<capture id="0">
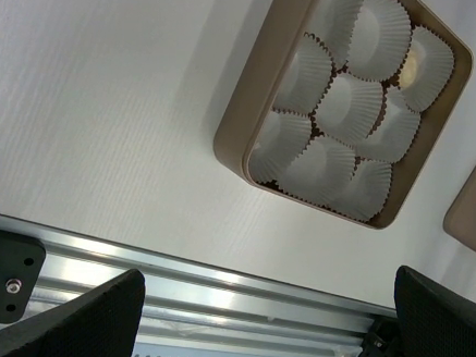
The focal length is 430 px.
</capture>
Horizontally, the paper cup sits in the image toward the right.
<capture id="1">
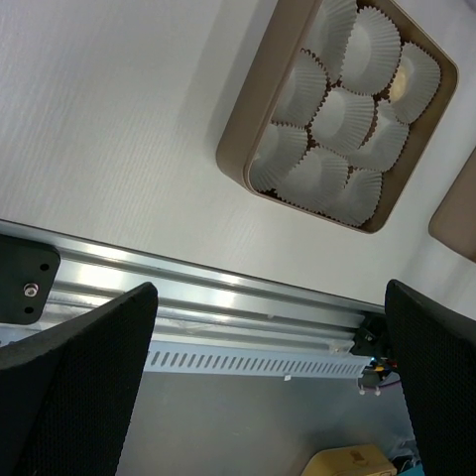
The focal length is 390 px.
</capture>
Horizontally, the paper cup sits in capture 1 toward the right.
